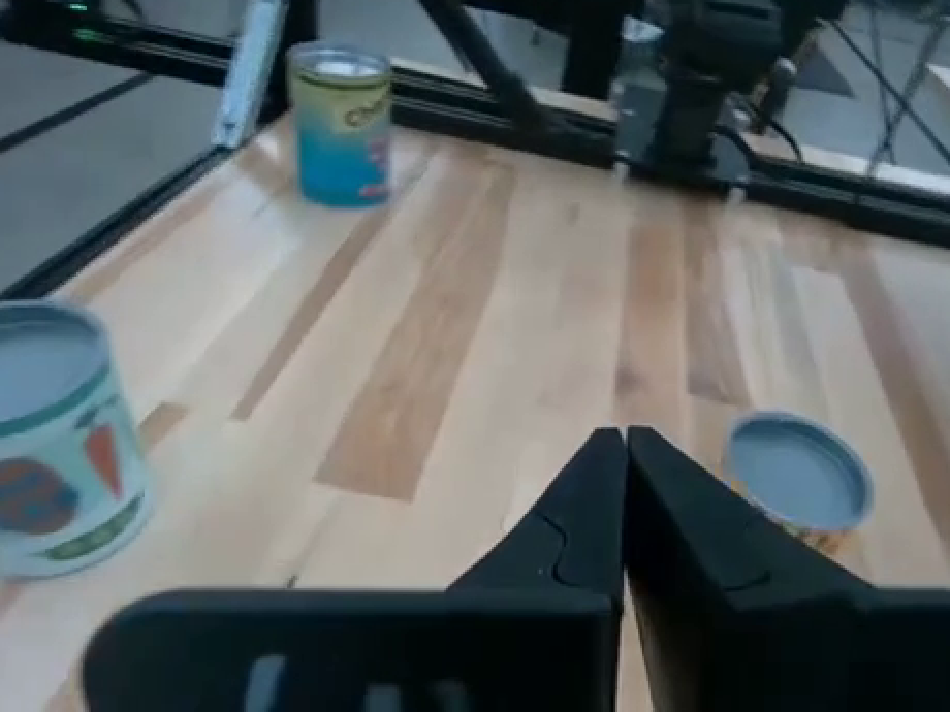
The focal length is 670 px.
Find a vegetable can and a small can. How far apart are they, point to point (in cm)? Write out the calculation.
Vegetable can: at (17, 436), depth ≈ 21.3 cm
Small can: at (798, 479), depth ≈ 28.9 cm
Gap across the image ≈ 27.7 cm
Depth gap = 28.9 − 21.3 = 7.6 cm
Distance = √(gap across the image² + depth gap²) = √(27.7² + 7.6²) = 28.7 cm
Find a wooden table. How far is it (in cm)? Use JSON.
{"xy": [509, 341], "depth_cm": 40.8}
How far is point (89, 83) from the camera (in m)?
2.087
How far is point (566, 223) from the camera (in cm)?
53.2
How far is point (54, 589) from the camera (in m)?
0.252
